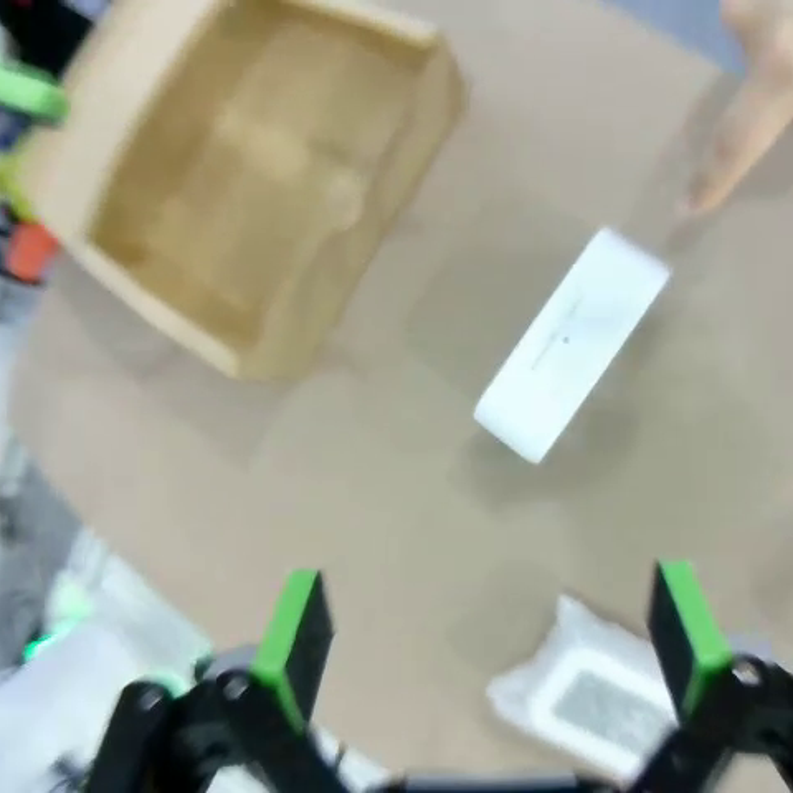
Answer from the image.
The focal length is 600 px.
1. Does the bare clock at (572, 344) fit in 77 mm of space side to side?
Yes
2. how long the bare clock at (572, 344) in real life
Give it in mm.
133
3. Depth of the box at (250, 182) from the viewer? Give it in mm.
423
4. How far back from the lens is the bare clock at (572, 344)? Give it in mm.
323
